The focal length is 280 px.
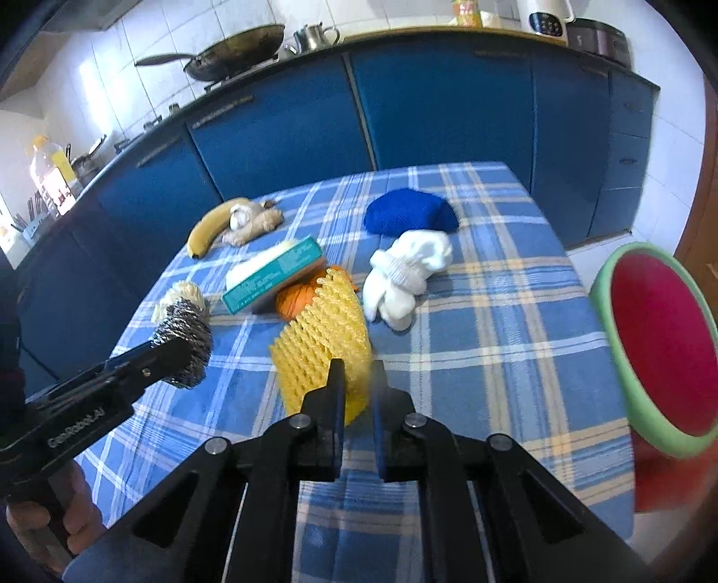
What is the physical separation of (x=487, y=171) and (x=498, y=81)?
1.258 feet

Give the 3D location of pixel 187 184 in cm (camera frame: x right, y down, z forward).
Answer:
(-41.9, -27.8, 54.6)

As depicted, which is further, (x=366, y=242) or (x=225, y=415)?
(x=366, y=242)

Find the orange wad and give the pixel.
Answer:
(298, 300)

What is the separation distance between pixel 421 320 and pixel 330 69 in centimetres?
54.6

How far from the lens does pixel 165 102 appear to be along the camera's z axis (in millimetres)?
706

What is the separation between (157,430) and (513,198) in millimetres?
449

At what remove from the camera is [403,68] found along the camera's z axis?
0.431 meters

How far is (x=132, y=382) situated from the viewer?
10.1 centimetres

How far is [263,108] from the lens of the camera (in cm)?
46.5

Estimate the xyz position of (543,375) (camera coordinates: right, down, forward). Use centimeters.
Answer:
(11.9, 5.0, 14.2)

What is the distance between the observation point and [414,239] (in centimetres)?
18.9

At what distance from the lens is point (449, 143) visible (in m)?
0.566

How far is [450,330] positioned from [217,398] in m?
0.188

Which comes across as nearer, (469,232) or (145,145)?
(469,232)

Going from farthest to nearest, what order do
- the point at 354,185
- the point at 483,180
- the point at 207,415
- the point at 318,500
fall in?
the point at 354,185
the point at 483,180
the point at 207,415
the point at 318,500

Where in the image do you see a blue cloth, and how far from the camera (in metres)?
(411, 215), 0.248 metres

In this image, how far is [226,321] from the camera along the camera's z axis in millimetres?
253

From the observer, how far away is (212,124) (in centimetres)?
46.3
